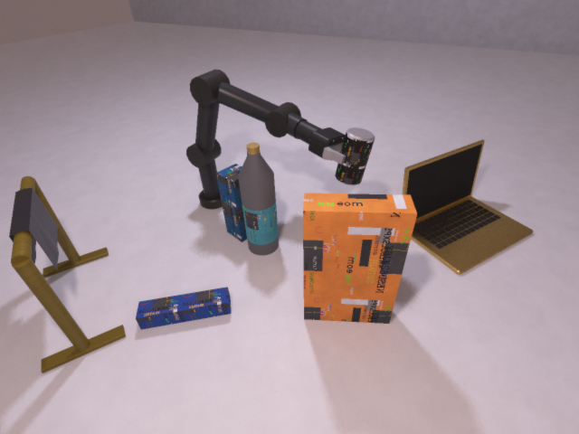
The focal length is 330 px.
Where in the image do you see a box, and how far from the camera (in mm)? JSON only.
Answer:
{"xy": [183, 307], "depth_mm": 743}

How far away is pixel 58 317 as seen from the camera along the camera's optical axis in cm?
62.9

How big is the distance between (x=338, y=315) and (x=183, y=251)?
1.565 ft

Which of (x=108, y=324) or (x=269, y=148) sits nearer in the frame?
(x=108, y=324)

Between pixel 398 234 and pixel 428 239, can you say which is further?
pixel 428 239

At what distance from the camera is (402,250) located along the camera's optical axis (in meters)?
0.605

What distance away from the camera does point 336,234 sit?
23.44 inches

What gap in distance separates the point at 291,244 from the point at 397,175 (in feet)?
1.755

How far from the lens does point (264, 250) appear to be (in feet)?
3.006

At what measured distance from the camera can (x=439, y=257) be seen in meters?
0.885

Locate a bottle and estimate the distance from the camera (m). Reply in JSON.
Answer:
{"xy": [259, 202], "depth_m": 0.817}

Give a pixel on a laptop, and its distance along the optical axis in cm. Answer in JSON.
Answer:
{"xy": [456, 212], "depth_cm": 103.2}

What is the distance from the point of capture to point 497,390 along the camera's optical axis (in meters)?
0.623

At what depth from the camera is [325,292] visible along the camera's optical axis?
27.34 inches

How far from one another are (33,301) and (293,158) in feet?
3.145

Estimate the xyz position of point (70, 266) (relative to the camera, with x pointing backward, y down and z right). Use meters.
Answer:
(-0.903, 0.133, -0.594)

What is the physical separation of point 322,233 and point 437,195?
566 mm

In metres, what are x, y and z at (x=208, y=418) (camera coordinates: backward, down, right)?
(-0.601, 0.362, -0.146)

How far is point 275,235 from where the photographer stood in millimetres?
910

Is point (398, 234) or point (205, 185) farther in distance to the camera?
point (205, 185)
